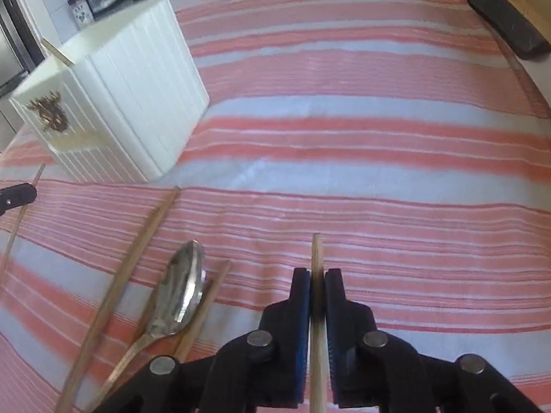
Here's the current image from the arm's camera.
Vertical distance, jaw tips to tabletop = 4.0 cm
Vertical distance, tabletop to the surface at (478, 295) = 0.0 cm
